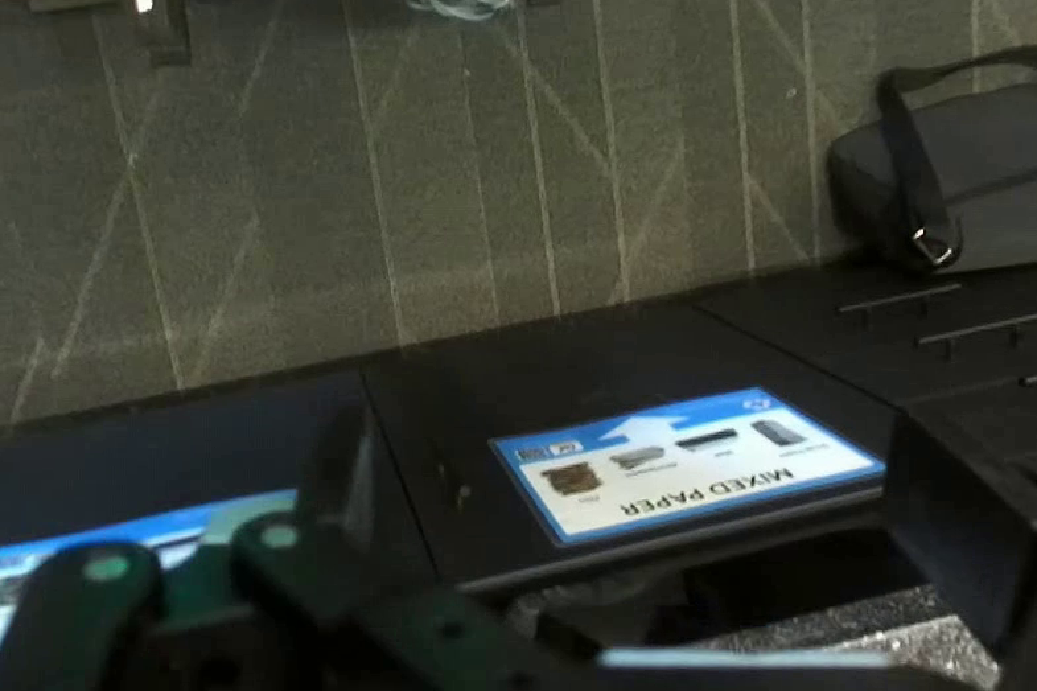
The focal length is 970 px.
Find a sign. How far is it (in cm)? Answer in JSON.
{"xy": [716, 453], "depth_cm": 85.2}
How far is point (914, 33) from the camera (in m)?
1.380
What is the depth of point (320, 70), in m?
1.241
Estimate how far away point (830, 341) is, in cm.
108.7
